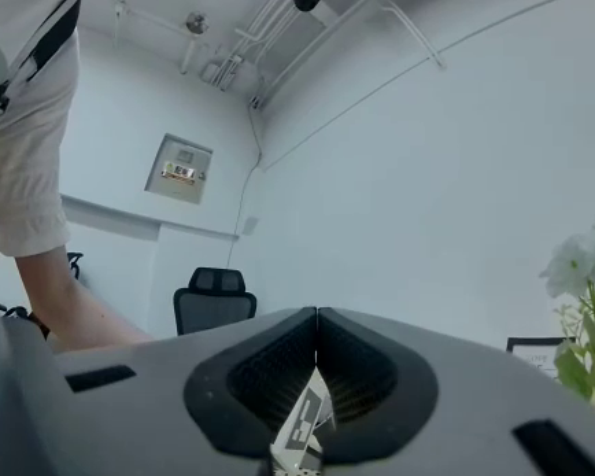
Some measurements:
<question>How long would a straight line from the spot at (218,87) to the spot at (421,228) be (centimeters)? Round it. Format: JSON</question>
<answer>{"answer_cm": 213}</answer>
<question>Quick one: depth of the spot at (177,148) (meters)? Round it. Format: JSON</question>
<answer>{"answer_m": 1.45}</answer>
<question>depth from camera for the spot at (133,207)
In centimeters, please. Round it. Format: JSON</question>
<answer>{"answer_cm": 124}</answer>
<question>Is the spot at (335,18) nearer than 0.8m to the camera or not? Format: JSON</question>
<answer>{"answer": false}</answer>
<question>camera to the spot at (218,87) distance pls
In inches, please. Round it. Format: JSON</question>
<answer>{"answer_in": 65}</answer>
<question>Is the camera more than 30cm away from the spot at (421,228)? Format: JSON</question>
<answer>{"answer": true}</answer>
